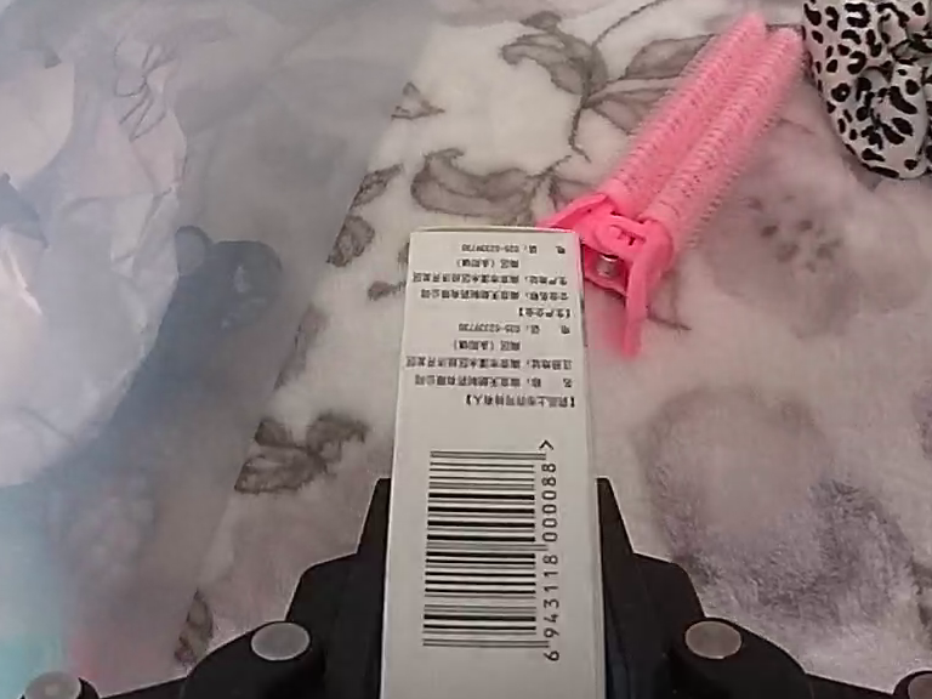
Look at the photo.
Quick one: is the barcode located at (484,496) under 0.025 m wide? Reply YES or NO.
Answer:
YES.
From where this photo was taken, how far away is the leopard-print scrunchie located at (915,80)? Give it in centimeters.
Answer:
16.7 cm.
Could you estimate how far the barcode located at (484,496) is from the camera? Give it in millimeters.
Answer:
86 mm.
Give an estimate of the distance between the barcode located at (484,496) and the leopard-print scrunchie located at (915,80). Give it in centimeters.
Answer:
16.2 cm.
